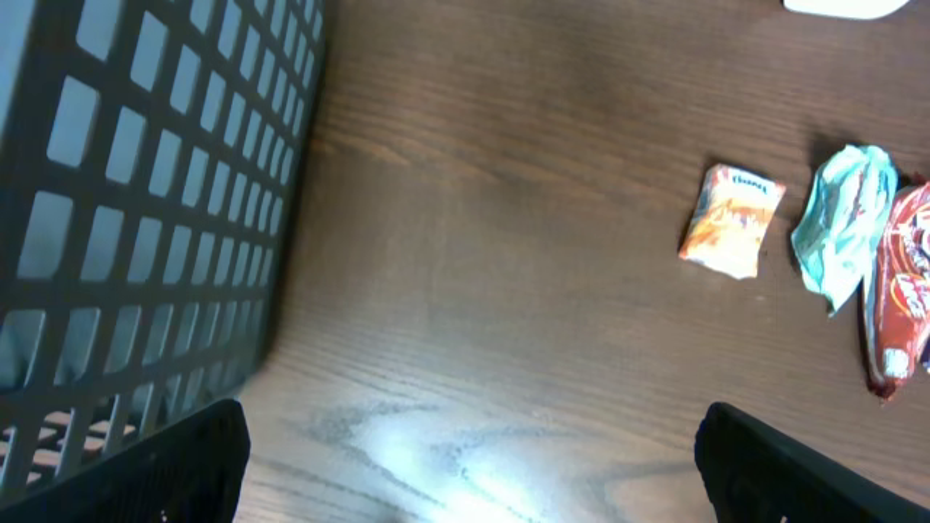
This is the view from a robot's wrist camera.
Taken left-right from the claw, the pale green plastic packet is located 26.0 cm right.
The pale green plastic packet lies ahead of the gripper tips, along the gripper axis, by 23.4 cm.
